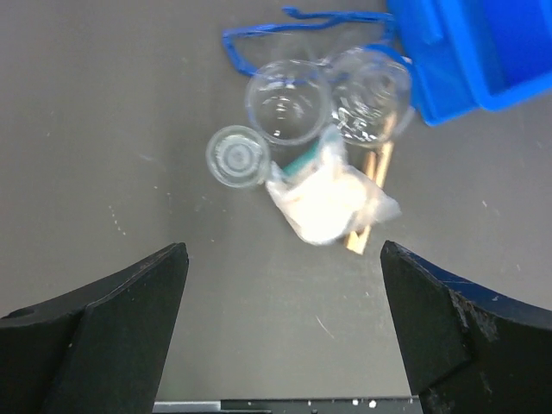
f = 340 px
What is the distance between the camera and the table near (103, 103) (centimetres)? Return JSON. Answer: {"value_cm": 28.4}
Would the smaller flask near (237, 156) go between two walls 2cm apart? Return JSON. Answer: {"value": false}
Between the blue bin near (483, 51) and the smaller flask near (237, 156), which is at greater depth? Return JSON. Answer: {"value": "blue bin"}
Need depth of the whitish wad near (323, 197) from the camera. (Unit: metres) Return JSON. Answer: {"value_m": 0.264}
